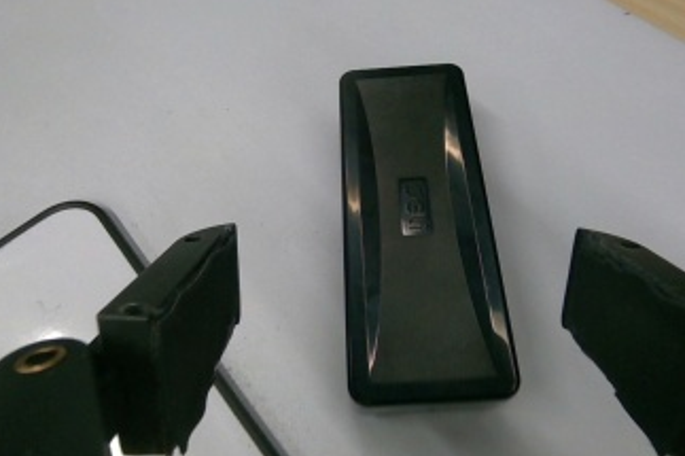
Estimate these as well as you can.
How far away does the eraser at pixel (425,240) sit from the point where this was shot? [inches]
About 5.8 inches.
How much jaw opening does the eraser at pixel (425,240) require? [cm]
Roughly 4.8 centimeters.
